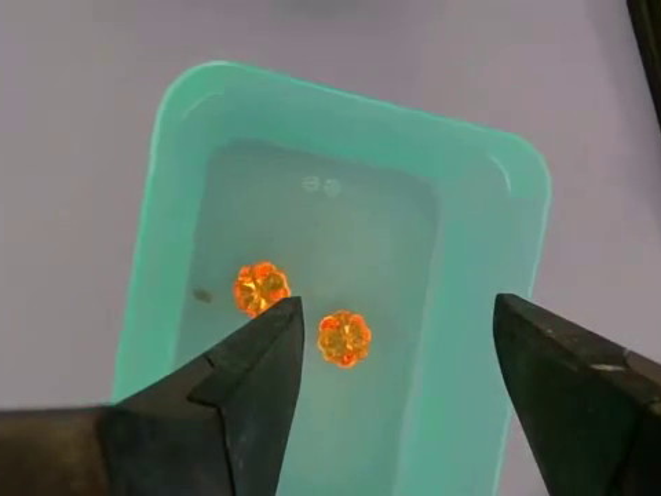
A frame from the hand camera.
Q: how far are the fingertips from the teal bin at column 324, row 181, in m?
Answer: 0.104 m, roughly.
